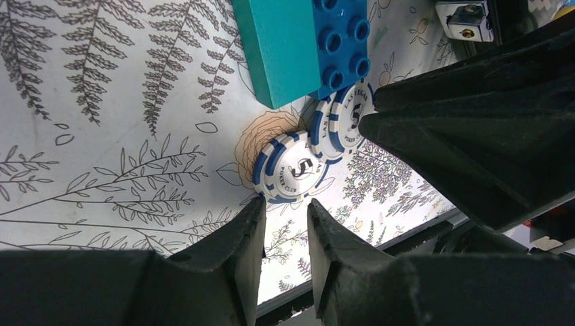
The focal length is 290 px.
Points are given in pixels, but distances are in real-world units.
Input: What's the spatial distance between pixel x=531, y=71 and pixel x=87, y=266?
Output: 15.8 centimetres.
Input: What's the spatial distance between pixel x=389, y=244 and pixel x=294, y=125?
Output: 19.3 centimetres.
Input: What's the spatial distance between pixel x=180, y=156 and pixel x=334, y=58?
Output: 7.6 centimetres.
